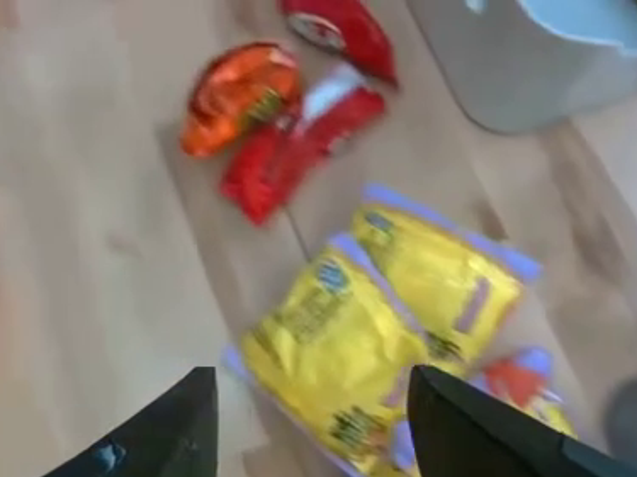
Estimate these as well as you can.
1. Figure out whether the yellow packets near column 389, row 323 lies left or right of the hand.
Right.
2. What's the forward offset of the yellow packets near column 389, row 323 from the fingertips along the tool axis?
10.7 cm.
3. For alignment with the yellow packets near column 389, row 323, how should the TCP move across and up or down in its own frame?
Right: 3.4 cm, down: 2.9 cm.
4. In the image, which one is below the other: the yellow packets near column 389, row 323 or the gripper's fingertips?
The gripper's fingertips.
